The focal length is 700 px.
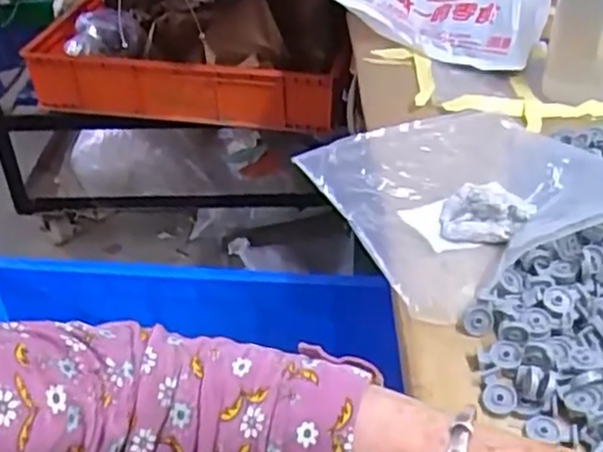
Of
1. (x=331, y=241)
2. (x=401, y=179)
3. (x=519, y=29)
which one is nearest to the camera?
(x=401, y=179)

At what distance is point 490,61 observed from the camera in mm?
741

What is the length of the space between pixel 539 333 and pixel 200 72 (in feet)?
3.09

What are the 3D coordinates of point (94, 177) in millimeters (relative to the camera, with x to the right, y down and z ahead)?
(-494, -116, 1675)

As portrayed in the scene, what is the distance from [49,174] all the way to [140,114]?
1.384ft

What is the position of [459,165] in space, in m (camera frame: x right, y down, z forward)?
(0.137, -0.052, 0.604)

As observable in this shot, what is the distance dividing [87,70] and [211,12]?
33.2 centimetres

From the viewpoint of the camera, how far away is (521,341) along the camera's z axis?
448 millimetres

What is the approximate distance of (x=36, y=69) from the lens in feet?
4.48

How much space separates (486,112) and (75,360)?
1.612ft

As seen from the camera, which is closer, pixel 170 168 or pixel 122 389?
pixel 122 389

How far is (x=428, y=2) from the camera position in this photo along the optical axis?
803mm

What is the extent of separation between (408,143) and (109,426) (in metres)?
0.40

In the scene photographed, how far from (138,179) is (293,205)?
0.40 m

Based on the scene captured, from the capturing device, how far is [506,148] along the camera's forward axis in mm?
627

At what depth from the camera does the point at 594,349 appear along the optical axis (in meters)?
0.44

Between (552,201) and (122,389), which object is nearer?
(122,389)

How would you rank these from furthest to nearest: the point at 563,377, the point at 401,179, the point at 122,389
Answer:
the point at 401,179
the point at 563,377
the point at 122,389

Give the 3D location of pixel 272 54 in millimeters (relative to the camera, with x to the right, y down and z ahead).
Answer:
(-54, -321, 1303)

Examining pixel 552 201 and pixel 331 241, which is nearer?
pixel 552 201

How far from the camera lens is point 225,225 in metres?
1.64

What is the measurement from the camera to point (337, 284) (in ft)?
2.67

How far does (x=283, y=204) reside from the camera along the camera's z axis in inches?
59.74
